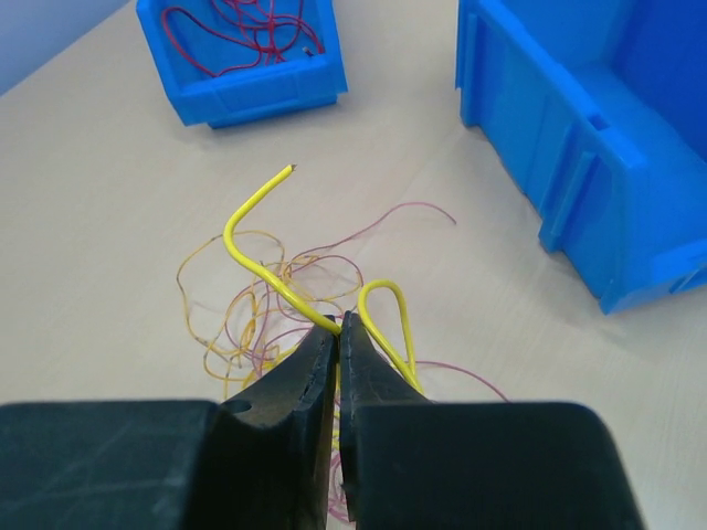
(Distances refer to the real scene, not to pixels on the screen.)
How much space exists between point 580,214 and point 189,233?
0.289 metres

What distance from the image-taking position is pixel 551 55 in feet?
1.188

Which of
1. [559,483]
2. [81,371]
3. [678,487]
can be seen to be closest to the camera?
[559,483]

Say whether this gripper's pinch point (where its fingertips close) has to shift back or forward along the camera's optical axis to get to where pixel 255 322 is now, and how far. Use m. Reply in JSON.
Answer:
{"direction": "forward", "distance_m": 0.159}

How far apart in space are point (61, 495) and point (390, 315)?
0.269 meters

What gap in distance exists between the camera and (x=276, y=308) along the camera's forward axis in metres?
0.311

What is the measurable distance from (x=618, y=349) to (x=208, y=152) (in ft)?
1.195

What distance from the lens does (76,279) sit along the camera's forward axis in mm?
352

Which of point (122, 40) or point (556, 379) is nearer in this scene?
point (556, 379)

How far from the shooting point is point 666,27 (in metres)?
0.311

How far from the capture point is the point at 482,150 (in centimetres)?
35.6

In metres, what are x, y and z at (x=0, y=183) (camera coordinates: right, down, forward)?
(-0.353, -0.084, 0.429)

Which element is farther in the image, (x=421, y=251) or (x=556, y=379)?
(x=421, y=251)

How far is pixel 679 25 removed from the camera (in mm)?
301

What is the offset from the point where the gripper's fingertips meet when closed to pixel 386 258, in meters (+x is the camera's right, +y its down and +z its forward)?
(0.027, -0.026, 0.170)

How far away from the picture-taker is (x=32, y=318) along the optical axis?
0.340 metres

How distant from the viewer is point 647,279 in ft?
0.726

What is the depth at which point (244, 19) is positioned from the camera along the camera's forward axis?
497mm

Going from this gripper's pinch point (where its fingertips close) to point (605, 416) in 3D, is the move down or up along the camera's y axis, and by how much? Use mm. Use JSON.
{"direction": "down", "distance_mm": 65}

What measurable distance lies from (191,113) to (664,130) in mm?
385

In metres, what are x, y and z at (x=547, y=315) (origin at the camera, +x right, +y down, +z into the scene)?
(0.123, 0.030, 0.279)

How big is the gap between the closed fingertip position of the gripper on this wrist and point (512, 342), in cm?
16.4

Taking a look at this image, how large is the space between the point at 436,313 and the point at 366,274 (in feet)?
0.190

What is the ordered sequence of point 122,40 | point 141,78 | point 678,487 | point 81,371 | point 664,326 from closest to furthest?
point 678,487 → point 664,326 → point 81,371 → point 141,78 → point 122,40

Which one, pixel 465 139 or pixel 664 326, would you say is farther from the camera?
pixel 465 139

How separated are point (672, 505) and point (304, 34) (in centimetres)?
50.0

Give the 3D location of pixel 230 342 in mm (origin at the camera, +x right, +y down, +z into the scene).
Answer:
(-87, 52, 303)
